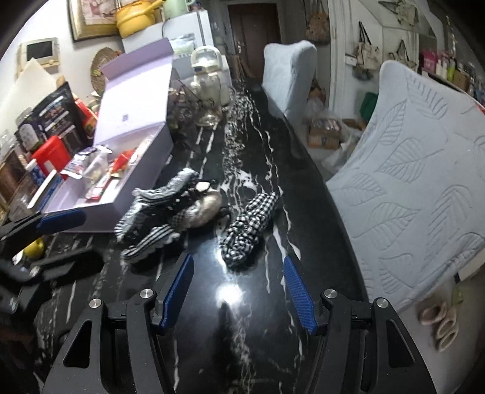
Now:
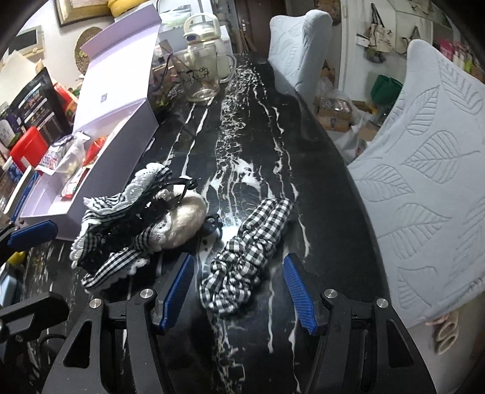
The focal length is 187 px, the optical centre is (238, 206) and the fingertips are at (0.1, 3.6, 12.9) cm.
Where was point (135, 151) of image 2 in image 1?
[157, 164]
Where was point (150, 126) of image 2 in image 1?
[168, 144]
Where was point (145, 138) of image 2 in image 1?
[165, 154]
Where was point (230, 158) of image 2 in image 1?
[234, 170]
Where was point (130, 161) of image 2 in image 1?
[153, 172]
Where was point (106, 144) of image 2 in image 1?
[135, 155]
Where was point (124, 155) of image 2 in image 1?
[151, 166]
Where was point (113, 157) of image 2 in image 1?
[144, 166]
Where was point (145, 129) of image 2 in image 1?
[165, 147]
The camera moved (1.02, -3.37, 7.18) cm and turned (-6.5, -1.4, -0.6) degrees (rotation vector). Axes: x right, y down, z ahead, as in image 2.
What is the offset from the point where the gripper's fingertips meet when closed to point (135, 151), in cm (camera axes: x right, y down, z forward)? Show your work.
Match in image 1: (157, 164)
Lens distortion: too large to triangulate
Estimated depth ≈ 22.4 cm
Right of the camera ≈ -14.5 cm
Down from the camera ≈ -7.7 cm
From the fingertips = (right, down, depth) - fingertips = (-14.5, -7.7, 22.4) - (0.1, 3.6, 12.9) = (-14.6, -11.3, 9.5) cm
Is that point where the fingertips would close? no
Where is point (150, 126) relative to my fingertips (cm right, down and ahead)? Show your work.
Match in image 1: (168, 144)
Lens distortion: too large to triangulate
Estimated depth ≈ 26.1 cm
Right of the camera ≈ -14.4 cm
Down from the camera ≈ -13.1 cm
From the fingertips = (right, down, depth) - fingertips = (-14.4, -13.1, 26.1) - (0.1, 3.6, 12.9) = (-14.5, -16.7, 13.2) cm
Is that point where the fingertips would close? no
